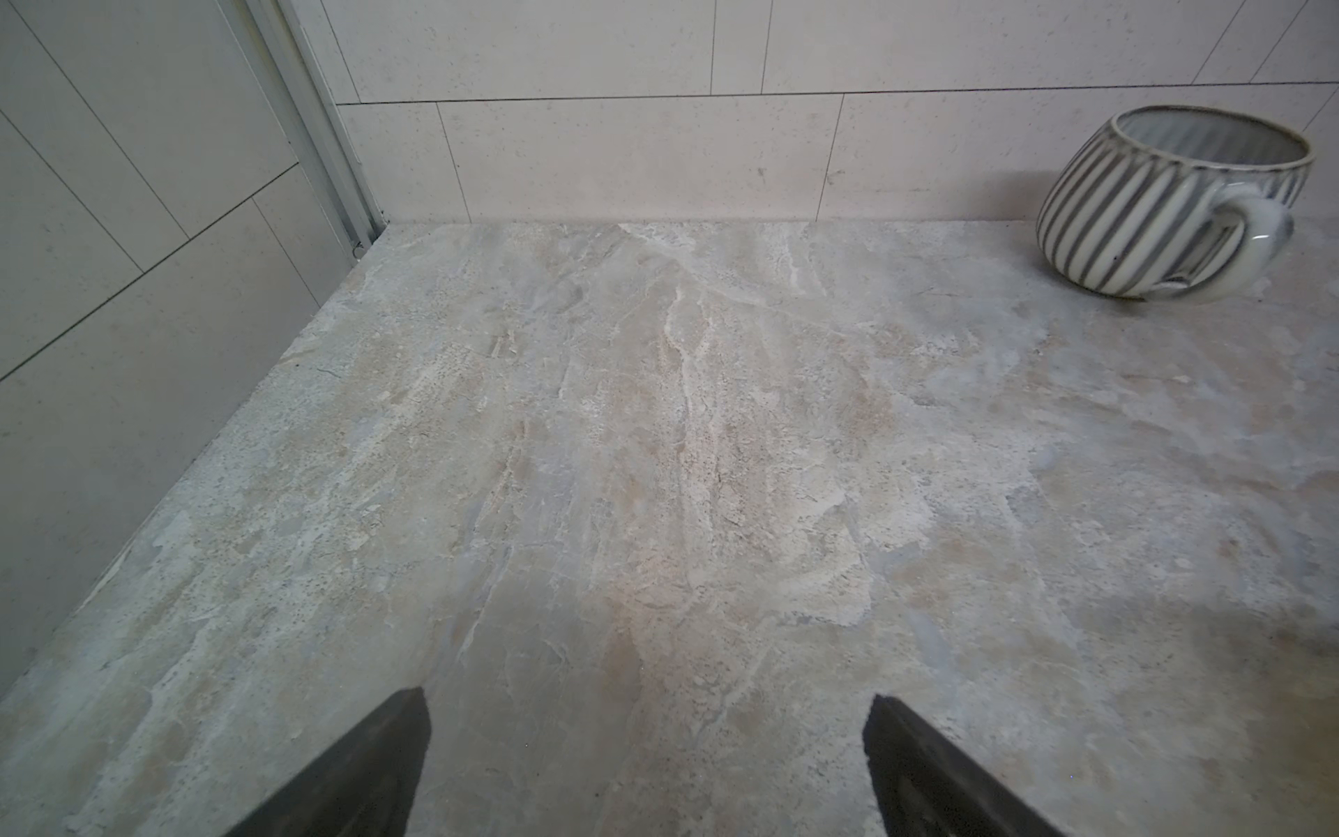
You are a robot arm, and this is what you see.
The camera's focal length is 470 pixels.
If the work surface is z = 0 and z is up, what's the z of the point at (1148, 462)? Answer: 0.0 centimetres
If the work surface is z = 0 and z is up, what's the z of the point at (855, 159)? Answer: 3.4 centimetres
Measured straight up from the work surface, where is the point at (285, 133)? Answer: 7.2 centimetres
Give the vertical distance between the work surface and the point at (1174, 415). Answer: 0.0 centimetres
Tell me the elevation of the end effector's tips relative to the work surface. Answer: 7.2 centimetres
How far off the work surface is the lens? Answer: 17.6 centimetres
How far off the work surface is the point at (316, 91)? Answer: 8.4 centimetres
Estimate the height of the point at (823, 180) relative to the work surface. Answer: 2.1 centimetres
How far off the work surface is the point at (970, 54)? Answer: 9.4 centimetres
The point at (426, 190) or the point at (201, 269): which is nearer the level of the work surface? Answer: the point at (426, 190)
